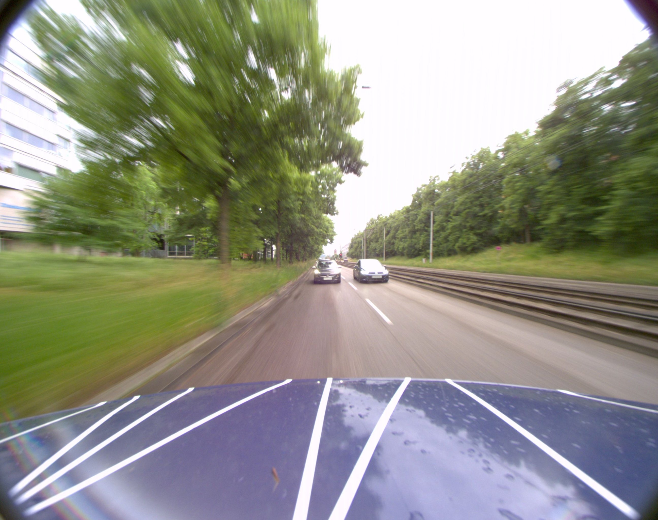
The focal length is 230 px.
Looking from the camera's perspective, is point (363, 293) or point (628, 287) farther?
point (628, 287)

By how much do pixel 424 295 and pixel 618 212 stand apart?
17.9 m

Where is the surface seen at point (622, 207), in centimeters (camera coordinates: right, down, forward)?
(2014, -382, 1594)

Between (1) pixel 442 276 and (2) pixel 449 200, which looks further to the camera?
(2) pixel 449 200

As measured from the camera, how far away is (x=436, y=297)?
9057 mm

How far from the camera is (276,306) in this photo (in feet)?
26.6

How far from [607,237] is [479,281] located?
34.0ft

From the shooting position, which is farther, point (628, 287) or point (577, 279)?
point (577, 279)

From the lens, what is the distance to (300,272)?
19.3 m

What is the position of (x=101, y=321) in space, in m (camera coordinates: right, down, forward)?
(-3.12, 0.81, 3.15)

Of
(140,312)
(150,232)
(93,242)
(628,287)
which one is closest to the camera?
(140,312)

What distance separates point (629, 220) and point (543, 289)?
1122 centimetres

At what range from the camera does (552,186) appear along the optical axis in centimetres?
2183

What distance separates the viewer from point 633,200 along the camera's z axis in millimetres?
15874

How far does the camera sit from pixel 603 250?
57.8 ft

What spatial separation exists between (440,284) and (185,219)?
21.1m

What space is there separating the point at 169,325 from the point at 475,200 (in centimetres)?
4057

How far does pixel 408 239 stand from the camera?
57.6 m

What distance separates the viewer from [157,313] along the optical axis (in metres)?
3.66

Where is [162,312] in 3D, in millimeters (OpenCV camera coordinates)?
(-2730, 817, 3767)

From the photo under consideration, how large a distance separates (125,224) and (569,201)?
3423 centimetres

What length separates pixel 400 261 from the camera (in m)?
55.5

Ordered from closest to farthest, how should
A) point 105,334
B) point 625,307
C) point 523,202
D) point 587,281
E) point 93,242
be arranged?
point 105,334, point 625,307, point 93,242, point 587,281, point 523,202
